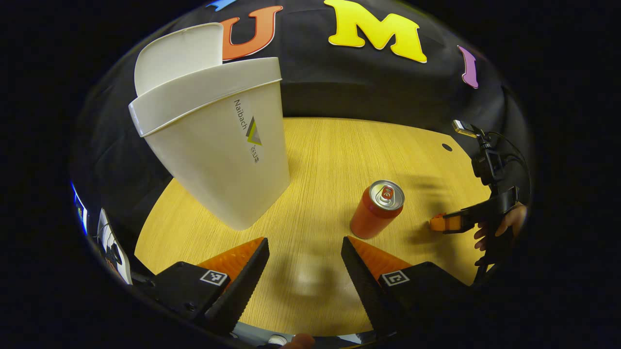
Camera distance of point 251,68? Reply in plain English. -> That's 11.8 cm.
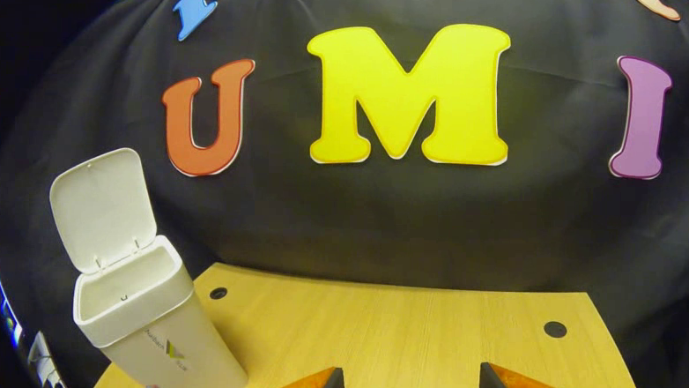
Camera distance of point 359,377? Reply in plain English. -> That's 37.8 cm.
